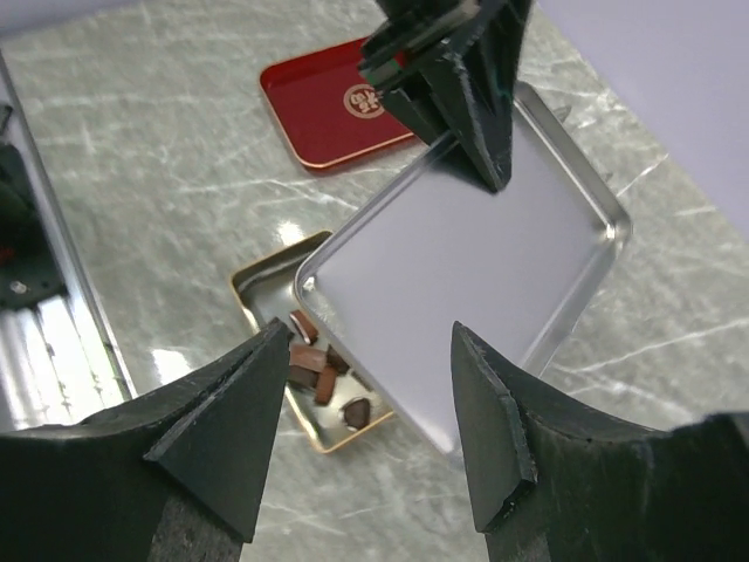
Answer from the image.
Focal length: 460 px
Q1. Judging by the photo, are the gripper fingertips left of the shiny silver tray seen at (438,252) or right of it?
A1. left

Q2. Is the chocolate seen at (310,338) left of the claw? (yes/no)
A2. yes

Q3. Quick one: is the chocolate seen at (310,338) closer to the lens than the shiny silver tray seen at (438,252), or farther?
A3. farther

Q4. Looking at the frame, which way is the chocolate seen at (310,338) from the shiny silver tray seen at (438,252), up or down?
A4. down

